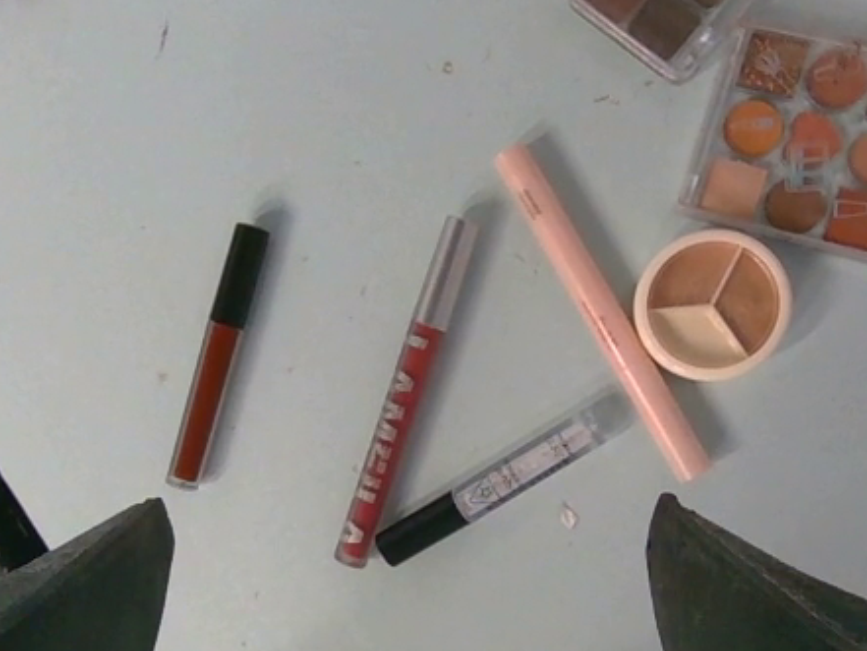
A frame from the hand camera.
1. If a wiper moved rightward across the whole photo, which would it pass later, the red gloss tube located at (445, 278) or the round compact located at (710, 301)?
The round compact.
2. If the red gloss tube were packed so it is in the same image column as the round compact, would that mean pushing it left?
No.
